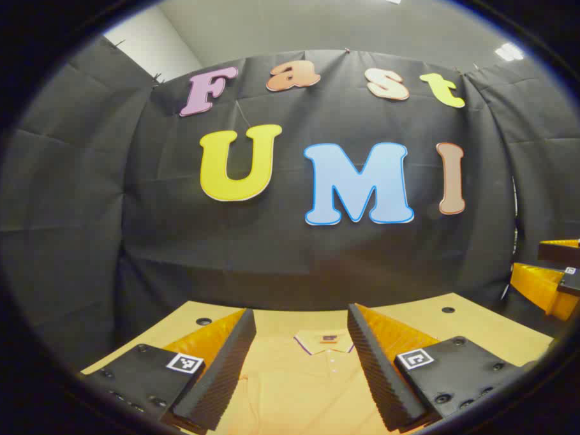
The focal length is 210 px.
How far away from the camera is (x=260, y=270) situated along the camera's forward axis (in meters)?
0.69

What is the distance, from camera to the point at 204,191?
0.74 meters

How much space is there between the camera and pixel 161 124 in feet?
2.63

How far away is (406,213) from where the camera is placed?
25.55 inches

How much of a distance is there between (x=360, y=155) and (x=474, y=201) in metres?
0.53

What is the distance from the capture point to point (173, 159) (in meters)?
0.77

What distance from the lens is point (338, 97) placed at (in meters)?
0.70

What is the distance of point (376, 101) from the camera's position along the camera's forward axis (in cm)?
68.9

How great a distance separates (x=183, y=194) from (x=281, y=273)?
1.697ft

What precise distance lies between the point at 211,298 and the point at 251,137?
2.389 feet

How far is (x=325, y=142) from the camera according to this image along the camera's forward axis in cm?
69.3

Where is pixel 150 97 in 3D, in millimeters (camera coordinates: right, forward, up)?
(-867, 811, 828)

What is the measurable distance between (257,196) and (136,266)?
27.42 inches

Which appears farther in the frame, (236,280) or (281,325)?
(236,280)

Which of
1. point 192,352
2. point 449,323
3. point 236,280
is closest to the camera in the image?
point 192,352

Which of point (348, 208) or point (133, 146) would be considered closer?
point (348, 208)

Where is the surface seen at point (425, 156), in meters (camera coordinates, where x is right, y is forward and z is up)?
(0.524, 0.637, 0.274)

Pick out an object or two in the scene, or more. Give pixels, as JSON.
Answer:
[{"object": "table", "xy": [466, 323]}, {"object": "orange polo shirt", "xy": [299, 387]}]
